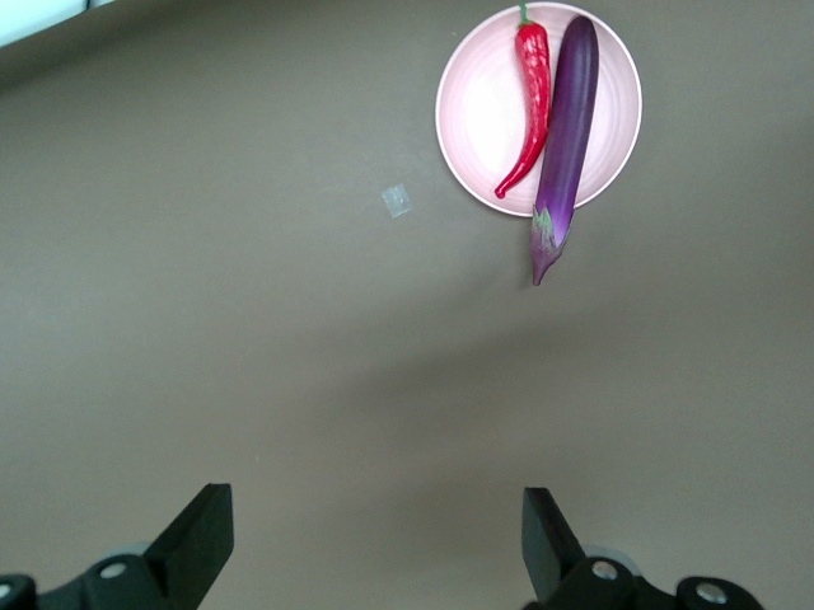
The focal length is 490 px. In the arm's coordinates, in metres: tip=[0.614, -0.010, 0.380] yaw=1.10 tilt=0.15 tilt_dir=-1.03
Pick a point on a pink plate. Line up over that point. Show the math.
Pink plate: pixel (478, 104)
Going straight down, the gripper lands at: (430, 291)
Error right in the image: about 0.052 m
Error up in the image: about 0.190 m
Image right, in the arm's axes = (cos(yaw), sin(yaw)) = (cos(1.10), sin(1.10)) = (0.454, 0.891)
Image up, in the arm's axes = (-sin(yaw), cos(yaw)) = (-0.891, 0.454)
Move = error right * image right + error up * image up = 0.052 * (0.454, 0.891) + 0.190 * (-0.891, 0.454) = (-0.146, 0.133) m
Goal = tip + move = (0.614, -0.010) + (-0.146, 0.133) = (0.468, 0.123) m
Length of the move = sqrt((-0.146)^2 + 0.133^2) = 0.197 m
Lined up before moving (within 0.02 m)? 0.197 >= 0.02, so no
